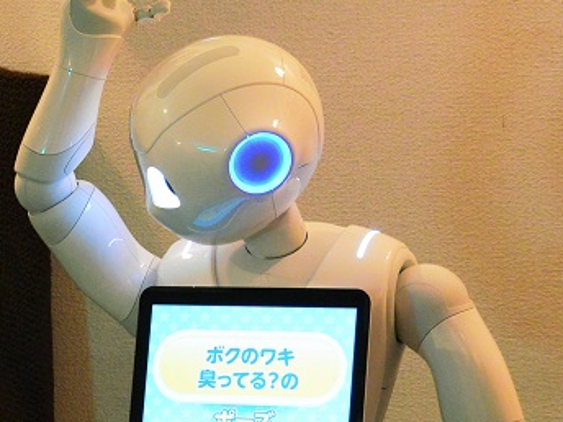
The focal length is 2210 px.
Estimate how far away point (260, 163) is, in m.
2.238
